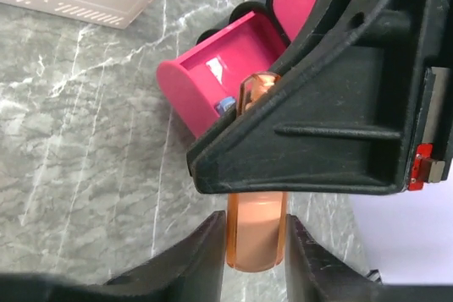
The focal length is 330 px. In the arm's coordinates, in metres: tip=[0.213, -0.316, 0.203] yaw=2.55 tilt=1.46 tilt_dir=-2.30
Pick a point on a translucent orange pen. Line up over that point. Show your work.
Translucent orange pen: pixel (254, 240)
Spot straight below the gripper: (256, 220)
Error right in the image ≈ -0.004 m
Error up in the image ≈ -0.011 m
Image right, in the arm's axes = (cos(yaw), sin(yaw)) = (cos(2.55), sin(2.55)) = (-0.830, 0.558)
Image up, in the arm's axes = (-sin(yaw), cos(yaw)) = (-0.558, -0.830)
Move = error right · image right + error up · image up = -0.004 · (-0.830, 0.558) + (-0.011) · (-0.558, -0.830) = (0.009, 0.007) m
Goal = tip + move = (0.213, -0.316) + (0.009, 0.007) = (0.222, -0.309) m
Distance to move = √(0.009² + 0.007²) = 0.011 m
Already lined up (within 0.02 m)? 0.011 < 0.02, so yes
